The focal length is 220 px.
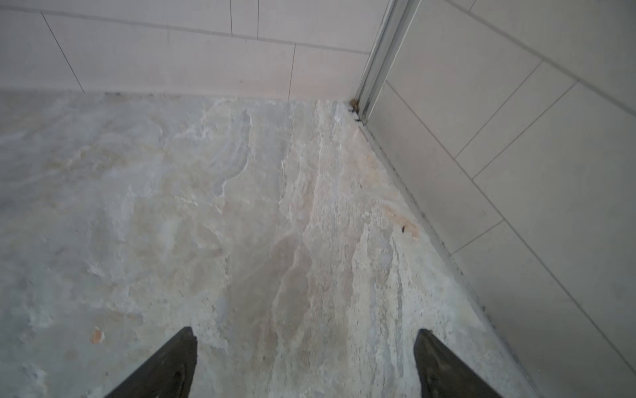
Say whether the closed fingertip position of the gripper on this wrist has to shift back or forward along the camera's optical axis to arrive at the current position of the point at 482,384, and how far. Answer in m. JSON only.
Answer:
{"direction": "back", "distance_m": 0.031}

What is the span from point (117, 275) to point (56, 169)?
5.73 inches

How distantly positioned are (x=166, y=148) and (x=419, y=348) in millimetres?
317

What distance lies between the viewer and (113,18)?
276 millimetres

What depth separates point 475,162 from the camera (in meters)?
0.278

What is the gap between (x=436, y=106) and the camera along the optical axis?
31.8 centimetres

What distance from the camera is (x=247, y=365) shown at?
0.170 m

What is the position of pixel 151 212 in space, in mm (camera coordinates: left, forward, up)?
(162, 226, -8)

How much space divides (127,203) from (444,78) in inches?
16.08

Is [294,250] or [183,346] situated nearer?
[183,346]

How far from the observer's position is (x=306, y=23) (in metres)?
0.337

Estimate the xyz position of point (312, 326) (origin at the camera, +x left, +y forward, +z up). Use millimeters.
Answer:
(-1, 195, -100)

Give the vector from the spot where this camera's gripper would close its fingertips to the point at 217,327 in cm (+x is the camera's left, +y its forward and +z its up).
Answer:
(7.7, 8.6, -4.3)

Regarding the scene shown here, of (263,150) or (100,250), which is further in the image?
(263,150)

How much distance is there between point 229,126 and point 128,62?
0.153 m

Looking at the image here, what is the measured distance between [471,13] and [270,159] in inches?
11.53

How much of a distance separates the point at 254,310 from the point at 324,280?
0.229ft

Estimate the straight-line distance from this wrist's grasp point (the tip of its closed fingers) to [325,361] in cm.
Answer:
11.1

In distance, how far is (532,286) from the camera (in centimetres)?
23.7

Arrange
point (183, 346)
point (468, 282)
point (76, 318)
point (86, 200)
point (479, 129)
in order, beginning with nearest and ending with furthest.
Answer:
point (183, 346) → point (76, 318) → point (86, 200) → point (479, 129) → point (468, 282)

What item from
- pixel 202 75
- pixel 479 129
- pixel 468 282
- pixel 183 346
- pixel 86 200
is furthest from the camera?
pixel 202 75

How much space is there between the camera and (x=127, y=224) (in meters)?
0.214

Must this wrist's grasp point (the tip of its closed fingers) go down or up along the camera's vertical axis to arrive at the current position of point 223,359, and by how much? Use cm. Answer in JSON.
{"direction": "down", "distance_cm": 6.0}

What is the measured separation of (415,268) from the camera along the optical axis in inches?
9.76

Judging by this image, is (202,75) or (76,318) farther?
(202,75)

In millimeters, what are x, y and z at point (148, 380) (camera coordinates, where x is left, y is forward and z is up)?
(50, 67, -50)

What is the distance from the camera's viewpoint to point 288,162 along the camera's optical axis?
30.5 cm
